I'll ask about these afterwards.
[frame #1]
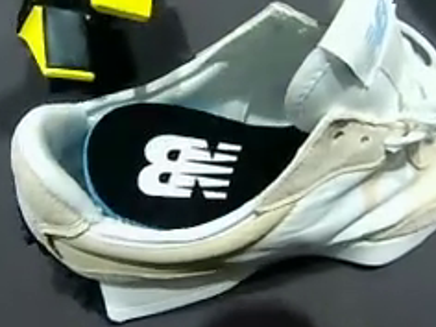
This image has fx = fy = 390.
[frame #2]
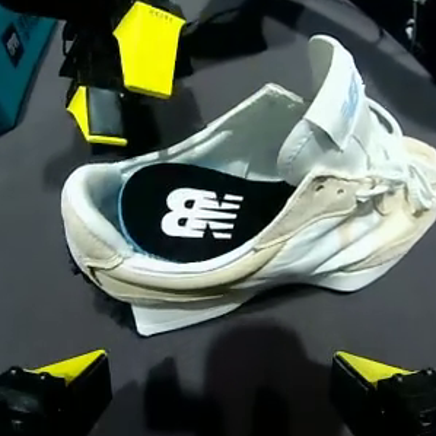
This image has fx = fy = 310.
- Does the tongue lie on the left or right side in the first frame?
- Right.
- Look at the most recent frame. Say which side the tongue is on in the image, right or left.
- Right.
